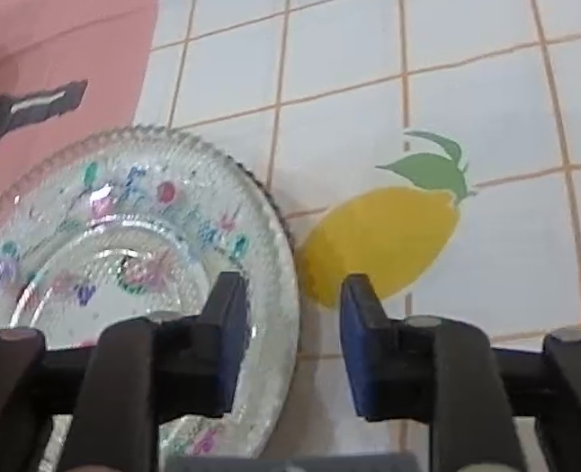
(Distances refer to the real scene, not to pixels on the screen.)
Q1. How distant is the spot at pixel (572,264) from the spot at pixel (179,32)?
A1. about 20 centimetres

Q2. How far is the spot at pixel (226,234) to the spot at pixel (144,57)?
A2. about 13 centimetres

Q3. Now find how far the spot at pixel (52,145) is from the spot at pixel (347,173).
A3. about 15 centimetres

